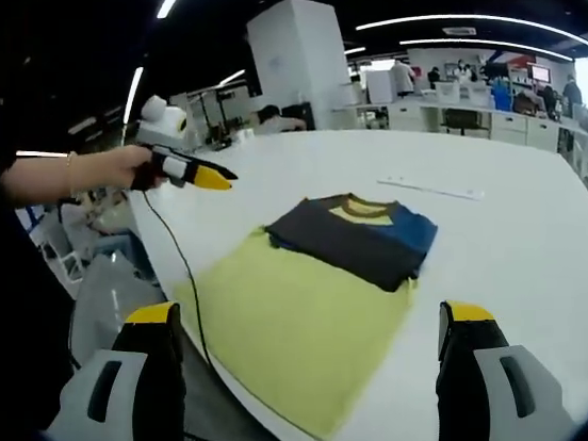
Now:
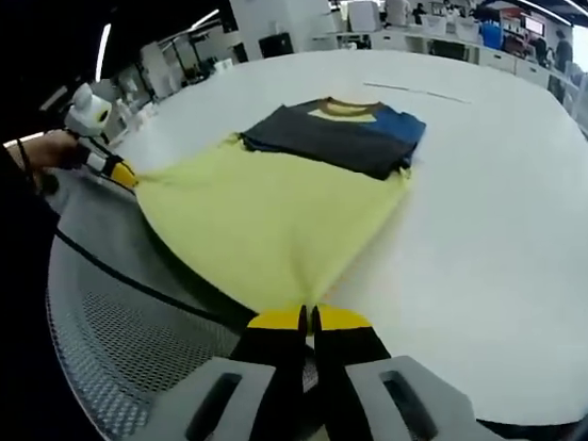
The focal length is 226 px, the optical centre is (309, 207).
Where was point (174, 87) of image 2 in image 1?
[198, 143]
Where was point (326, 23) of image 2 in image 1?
[346, 95]
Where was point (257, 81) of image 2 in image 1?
[276, 163]
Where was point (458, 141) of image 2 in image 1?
[465, 253]
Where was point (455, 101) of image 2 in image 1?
[467, 198]
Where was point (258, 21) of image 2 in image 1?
[281, 89]
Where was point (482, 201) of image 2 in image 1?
hidden
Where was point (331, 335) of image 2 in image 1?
on the gripper
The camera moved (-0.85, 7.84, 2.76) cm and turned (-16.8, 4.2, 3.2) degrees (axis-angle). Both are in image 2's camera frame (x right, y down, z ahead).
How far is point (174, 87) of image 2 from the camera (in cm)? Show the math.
In image 1: (198, 143)
Lens distortion: too large to triangulate
Estimated depth ≈ 455.1 cm
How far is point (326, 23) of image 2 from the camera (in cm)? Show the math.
In image 1: (346, 95)
Lens distortion: too large to triangulate
Estimated depth ≈ 201.6 cm
